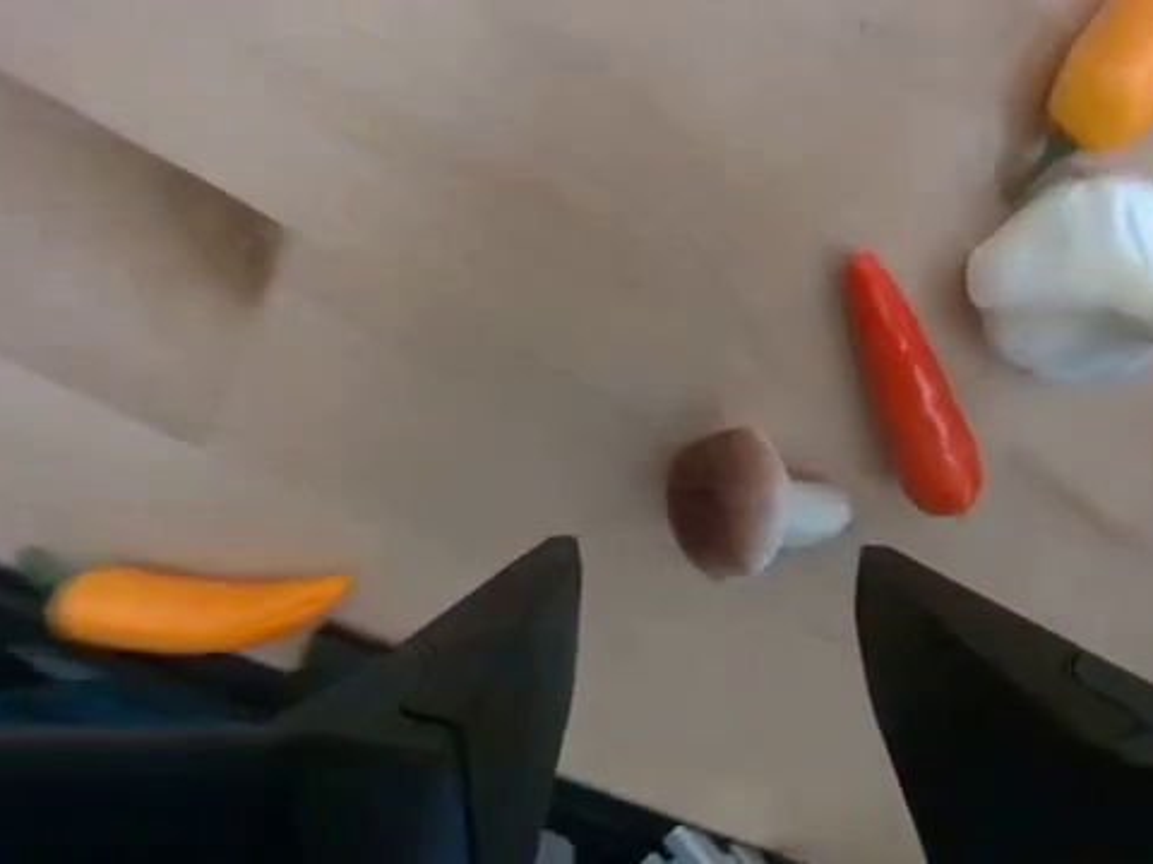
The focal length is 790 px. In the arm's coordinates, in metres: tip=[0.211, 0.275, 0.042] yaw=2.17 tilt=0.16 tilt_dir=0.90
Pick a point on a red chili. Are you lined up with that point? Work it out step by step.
Red chili: pixel (909, 382)
Going straight down, the gripper lands at: (704, 453)
Offset right in the picture ≈ 0.037 m
Offset up in the picture ≈ 0.011 m
Picture right, in the arm's axes = (cos(yaw), sin(yaw)) = (cos(2.17), sin(2.17)) = (-0.564, 0.826)
Picture up, in the arm's axes = (-sin(yaw), cos(yaw)) = (-0.826, -0.564)
Move = offset right · picture right + offset up · picture up = 0.037 · (-0.564, 0.826) + 0.011 · (-0.826, -0.564) = (-0.030, 0.024) m
New position = tip + move = (0.211, 0.275) + (-0.030, 0.024) = (0.181, 0.299) m
Length of the move = √((-0.030)² + 0.024²) = 0.038 m
Lined up (within 0.02 m)? 0.038 ≥ 0.02, so no
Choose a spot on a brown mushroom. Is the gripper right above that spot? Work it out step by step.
Brown mushroom: pixel (726, 502)
Going straight down, the gripper lands at: (704, 453)
Offset right in the picture ≈ 0.002 m
Offset up in the picture ≈ -0.005 m
Picture right, in the arm's axes = (cos(yaw), sin(yaw)) = (cos(2.17), sin(2.17)) = (-0.564, 0.826)
Picture up, in the arm's axes = (-sin(yaw), cos(yaw)) = (-0.826, -0.564)
Move = offset right · picture right + offset up · picture up = 0.002 · (-0.564, 0.826) + (-0.005) · (-0.826, -0.564) = (0.003, 0.004) m
New position = tip + move = (0.211, 0.275) + (0.003, 0.004) = (0.214, 0.279) m
Length of the move = √(0.003² + 0.004²) = 0.005 m
Lined up (within 0.02 m)? 0.005 < 0.02, so yes
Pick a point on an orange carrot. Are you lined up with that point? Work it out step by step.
Orange carrot: pixel (1130, 58)
Going straight down, the gripper lands at: (704, 453)
Offset right in the picture ≈ 0.062 m
Offset up in the picture ≈ 0.063 m
Picture right, in the arm's axes = (cos(yaw), sin(yaw)) = (cos(2.17), sin(2.17)) = (-0.564, 0.826)
Picture up, in the arm's axes = (-sin(yaw), cos(yaw)) = (-0.826, -0.564)
Move = offset right · picture right + offset up · picture up = 0.062 · (-0.564, 0.826) + 0.063 · (-0.826, -0.564) = (-0.087, 0.016) m
New position = tip + move = (0.211, 0.275) + (-0.087, 0.016) = (0.124, 0.291) m
Length of the move = √((-0.087)² + 0.016²) = 0.088 m
Lined up (within 0.02 m)? 0.088 ≥ 0.02, so no
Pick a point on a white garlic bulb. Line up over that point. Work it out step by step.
White garlic bulb: pixel (1094, 274)
Going straight down, the gripper lands at: (704, 453)
Offset right in the picture ≈ 0.060 m
Offset up in the picture ≈ 0.033 m
Picture right, in the arm's axes = (cos(yaw), sin(yaw)) = (cos(2.17), sin(2.17)) = (-0.564, 0.826)
Picture up, in the arm's axes = (-sin(yaw), cos(yaw)) = (-0.826, -0.564)
Move = offset right · picture right + offset up · picture up = 0.060 · (-0.564, 0.826) + 0.033 · (-0.826, -0.564) = (-0.061, 0.031) m
New position = tip + move = (0.211, 0.275) + (-0.061, 0.031) = (0.150, 0.306) m
Length of the move = √((-0.061)² + 0.031²) = 0.068 m
Lined up before the move (within 0.02 m)? 0.068 ≥ 0.02, so no
